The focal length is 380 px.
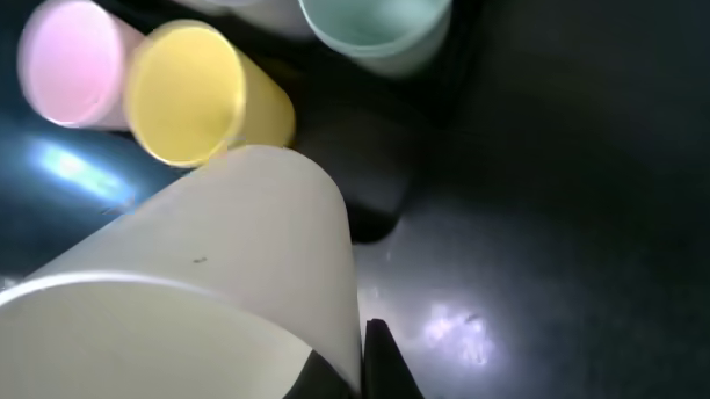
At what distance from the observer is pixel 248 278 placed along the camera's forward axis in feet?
0.213

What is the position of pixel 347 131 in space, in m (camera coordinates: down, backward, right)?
(-0.047, -0.267, -0.005)

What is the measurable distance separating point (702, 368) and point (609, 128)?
0.150 meters

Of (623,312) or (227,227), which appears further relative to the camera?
(623,312)

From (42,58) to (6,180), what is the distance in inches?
7.86

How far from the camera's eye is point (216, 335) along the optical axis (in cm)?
10.8

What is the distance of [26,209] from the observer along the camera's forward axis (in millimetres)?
352

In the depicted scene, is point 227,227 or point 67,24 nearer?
point 227,227

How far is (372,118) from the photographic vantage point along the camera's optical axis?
0.261m

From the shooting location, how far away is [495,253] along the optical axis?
0.245 m

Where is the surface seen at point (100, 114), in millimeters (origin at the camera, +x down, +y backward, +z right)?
(-51, -227, -153)

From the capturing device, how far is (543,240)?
238mm

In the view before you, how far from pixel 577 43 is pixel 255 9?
0.643 ft

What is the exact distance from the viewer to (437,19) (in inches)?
7.05

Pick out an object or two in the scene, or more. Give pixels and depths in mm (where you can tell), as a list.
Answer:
- yellow cup [195,91]: 218 mm
- white cup [207,295]

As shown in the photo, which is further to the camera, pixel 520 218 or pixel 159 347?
pixel 520 218

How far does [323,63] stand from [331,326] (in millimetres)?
232

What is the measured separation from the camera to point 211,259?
65 mm
